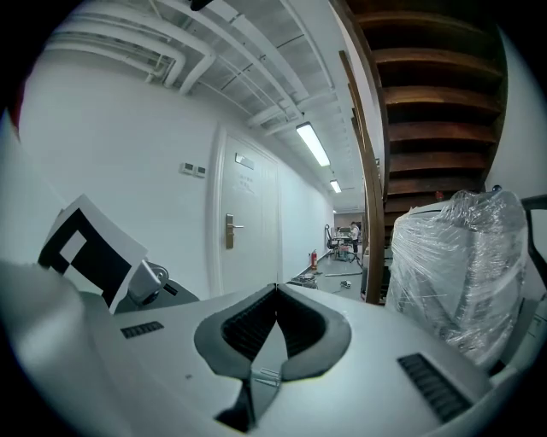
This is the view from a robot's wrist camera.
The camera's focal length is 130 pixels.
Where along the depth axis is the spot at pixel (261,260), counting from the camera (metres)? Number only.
1.62
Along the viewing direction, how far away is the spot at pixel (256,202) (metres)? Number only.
1.61
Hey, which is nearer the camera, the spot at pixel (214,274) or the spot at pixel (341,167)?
spot at pixel (214,274)
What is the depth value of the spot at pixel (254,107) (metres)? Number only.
1.42
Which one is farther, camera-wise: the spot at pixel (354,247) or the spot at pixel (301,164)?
spot at pixel (354,247)
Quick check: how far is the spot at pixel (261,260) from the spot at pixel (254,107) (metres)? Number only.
2.08
